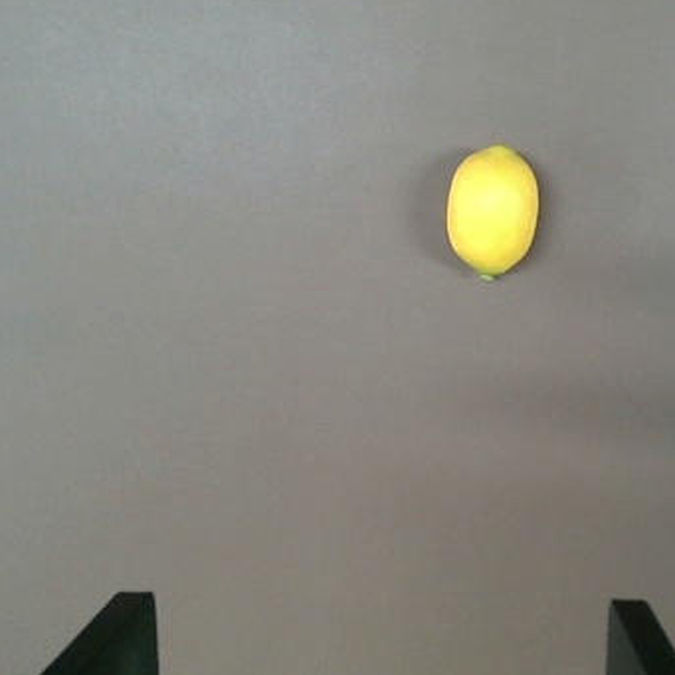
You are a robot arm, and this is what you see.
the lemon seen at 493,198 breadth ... 60 millimeters
